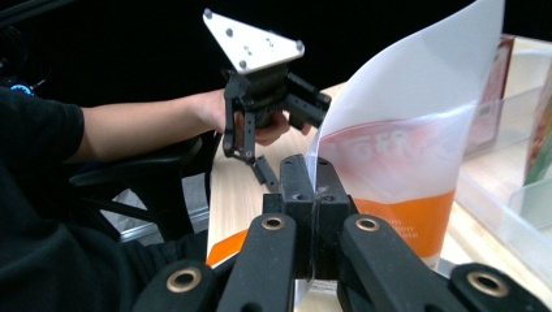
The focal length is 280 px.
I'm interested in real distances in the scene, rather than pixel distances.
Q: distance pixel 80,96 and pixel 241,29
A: Around 110 cm.
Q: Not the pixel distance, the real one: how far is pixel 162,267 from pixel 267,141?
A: Close to 23 cm.
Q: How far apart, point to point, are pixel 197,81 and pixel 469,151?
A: approx 98 cm
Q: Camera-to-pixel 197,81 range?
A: It's roughly 109 cm from the lens.
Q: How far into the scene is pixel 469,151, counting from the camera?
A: Around 31 cm.
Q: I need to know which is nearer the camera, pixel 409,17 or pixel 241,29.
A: Pixel 241,29 is in front.
